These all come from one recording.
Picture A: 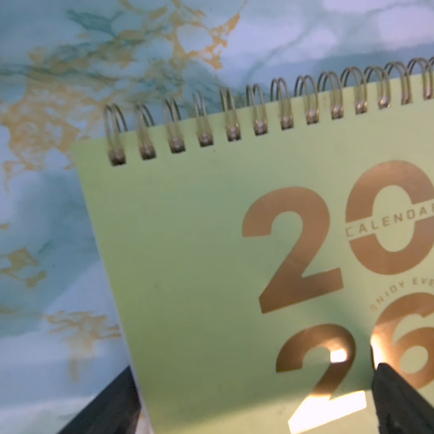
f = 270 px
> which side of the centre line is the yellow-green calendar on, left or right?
Right
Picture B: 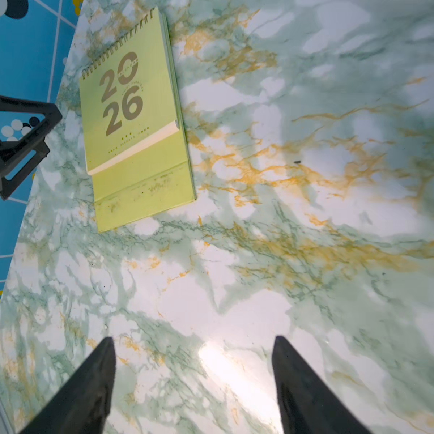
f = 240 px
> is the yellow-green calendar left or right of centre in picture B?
Left
